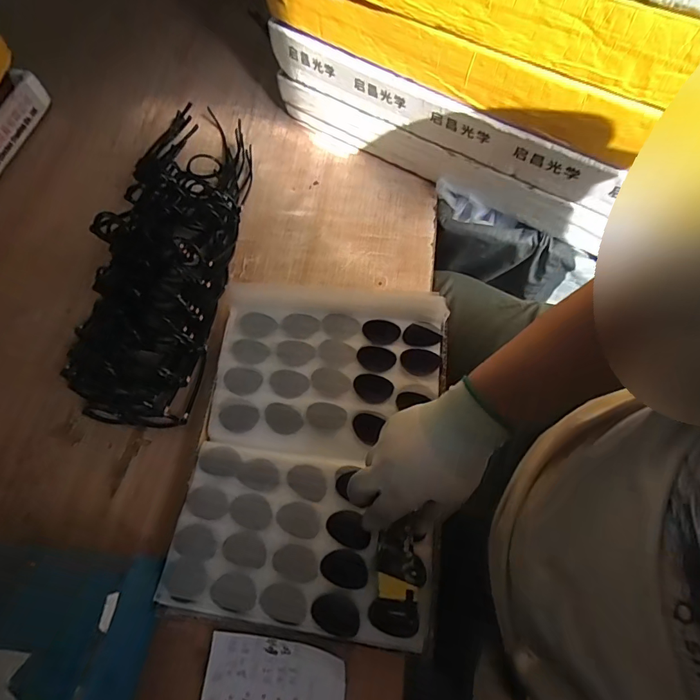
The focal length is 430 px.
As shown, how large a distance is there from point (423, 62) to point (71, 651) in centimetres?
72.4

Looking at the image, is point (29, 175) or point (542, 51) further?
point (29, 175)

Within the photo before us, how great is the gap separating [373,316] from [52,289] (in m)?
0.511

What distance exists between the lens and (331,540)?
46.1 cm

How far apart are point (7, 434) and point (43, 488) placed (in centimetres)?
9.7

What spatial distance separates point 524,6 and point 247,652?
27.96 inches

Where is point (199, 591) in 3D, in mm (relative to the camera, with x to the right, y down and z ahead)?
(-156, 250, 446)

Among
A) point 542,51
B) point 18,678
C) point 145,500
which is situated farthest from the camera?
point 145,500

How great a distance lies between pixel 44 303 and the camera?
66.4 centimetres

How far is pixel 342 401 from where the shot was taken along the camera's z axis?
0.528 metres

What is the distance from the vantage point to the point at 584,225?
0.602 metres

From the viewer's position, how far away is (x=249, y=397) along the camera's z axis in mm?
535

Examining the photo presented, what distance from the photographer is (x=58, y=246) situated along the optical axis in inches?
27.64

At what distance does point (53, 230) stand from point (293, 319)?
0.467 metres

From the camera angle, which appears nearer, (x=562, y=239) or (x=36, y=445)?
(x=36, y=445)

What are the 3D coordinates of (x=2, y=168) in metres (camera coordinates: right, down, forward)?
(-0.616, -0.323, 0.765)

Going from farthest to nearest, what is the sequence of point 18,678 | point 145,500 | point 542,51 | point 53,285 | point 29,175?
point 29,175, point 53,285, point 145,500, point 542,51, point 18,678

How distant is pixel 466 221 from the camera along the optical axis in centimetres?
68.6

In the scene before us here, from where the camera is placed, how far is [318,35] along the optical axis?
0.599m

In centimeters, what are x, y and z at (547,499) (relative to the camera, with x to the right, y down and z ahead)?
(16.7, 12.6, 36.4)

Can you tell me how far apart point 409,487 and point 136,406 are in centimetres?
37.5

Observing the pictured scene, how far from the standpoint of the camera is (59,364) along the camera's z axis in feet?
2.032

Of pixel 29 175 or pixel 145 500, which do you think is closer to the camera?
pixel 145 500
